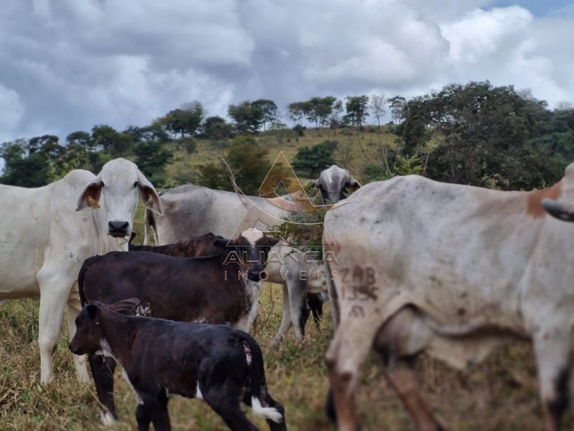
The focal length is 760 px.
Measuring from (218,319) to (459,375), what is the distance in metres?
3.91

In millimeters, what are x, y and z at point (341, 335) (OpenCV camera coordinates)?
(241, 524, 3320)

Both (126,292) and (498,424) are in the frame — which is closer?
(498,424)

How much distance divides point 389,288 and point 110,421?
344 centimetres

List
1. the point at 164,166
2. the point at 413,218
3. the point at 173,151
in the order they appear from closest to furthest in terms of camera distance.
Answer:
the point at 413,218 → the point at 164,166 → the point at 173,151

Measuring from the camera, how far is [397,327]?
3.21 m

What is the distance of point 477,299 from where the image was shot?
302 cm

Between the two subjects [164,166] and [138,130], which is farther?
[138,130]

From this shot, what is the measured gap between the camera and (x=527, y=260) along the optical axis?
292 cm

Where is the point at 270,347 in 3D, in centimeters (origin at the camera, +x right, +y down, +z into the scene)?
(-13, 110, 629)

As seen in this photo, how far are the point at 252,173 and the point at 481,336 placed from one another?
27.2 meters

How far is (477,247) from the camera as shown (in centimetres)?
310

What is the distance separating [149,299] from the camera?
22.1 ft

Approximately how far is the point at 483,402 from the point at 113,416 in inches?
153

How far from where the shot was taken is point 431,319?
123 inches

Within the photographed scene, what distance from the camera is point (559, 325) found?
2.76m

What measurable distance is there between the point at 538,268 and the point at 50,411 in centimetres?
560

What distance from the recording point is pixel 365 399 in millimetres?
3189

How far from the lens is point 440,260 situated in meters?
3.17

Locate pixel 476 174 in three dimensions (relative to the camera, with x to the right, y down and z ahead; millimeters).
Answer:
(6384, -1369, 25547)

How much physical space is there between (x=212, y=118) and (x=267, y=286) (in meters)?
61.8

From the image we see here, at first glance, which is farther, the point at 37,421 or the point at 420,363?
the point at 37,421

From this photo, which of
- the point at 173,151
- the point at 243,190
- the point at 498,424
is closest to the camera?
the point at 498,424
